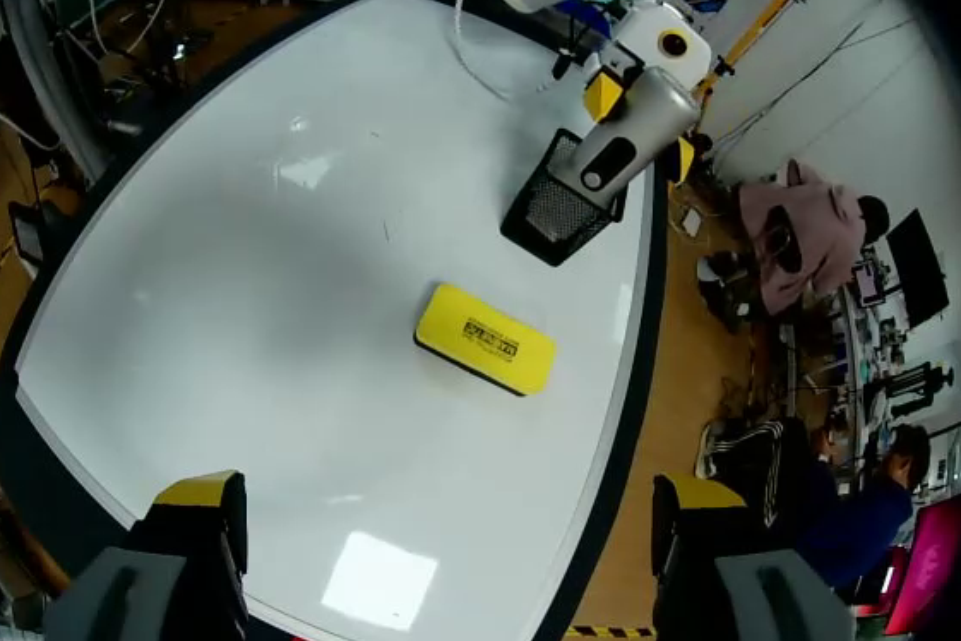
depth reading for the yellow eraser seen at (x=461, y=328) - 27.3cm.
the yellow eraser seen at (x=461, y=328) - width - 5.2cm.
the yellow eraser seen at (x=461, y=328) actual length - 10.9cm.
